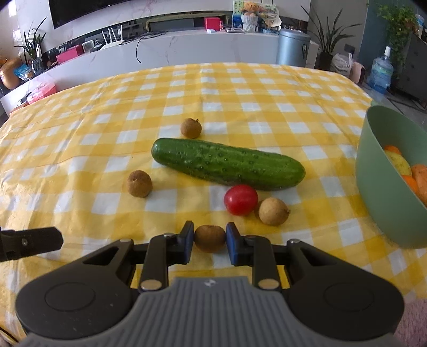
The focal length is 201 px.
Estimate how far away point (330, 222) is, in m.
0.171
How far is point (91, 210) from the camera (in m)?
0.182
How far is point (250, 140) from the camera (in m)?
0.249
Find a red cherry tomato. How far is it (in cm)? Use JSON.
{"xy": [240, 199], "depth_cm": 17.1}
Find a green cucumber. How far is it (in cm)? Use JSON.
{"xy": [226, 167], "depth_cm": 18.1}
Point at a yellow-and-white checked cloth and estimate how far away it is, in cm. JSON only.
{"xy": [240, 98], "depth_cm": 31.9}
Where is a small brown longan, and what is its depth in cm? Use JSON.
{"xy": [210, 238], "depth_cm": 12.2}
